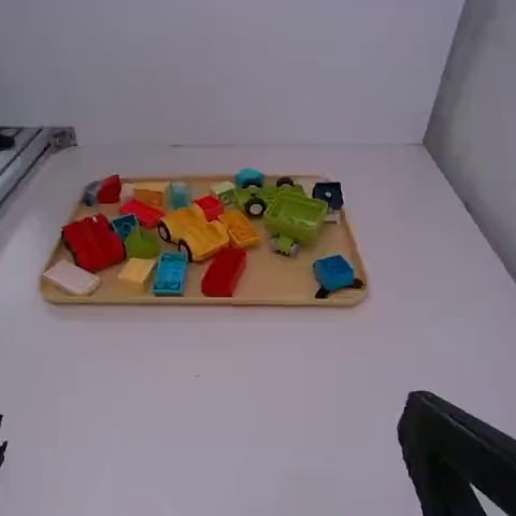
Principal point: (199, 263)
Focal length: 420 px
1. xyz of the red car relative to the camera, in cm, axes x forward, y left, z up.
(51.6, 13.0, 2.4)
